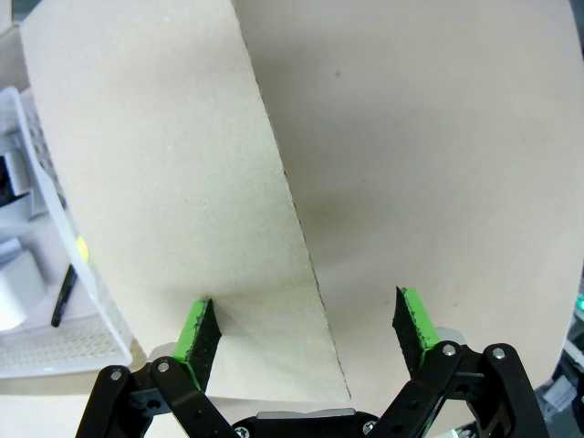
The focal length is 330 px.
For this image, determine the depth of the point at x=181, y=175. 0.118 metres
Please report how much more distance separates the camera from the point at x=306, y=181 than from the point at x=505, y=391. 0.188 metres
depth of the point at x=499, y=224 0.285 metres
